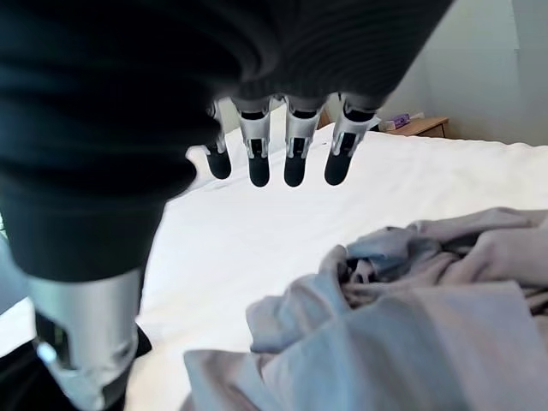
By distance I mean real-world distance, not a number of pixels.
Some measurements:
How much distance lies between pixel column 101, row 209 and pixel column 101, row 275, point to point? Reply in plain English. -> Somewhere around 20 mm.
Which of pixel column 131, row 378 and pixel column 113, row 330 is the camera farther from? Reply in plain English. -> Probably pixel column 131, row 378.
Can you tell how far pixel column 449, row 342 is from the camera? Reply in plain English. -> 146 mm, roughly.
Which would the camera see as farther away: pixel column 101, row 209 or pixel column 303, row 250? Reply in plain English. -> Pixel column 303, row 250, by depth.
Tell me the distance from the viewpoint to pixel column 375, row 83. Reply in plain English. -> Roughly 81 mm from the viewpoint.
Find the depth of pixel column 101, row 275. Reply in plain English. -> Close to 65 mm.
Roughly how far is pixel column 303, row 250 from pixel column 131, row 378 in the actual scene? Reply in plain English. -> Looks like 261 mm.
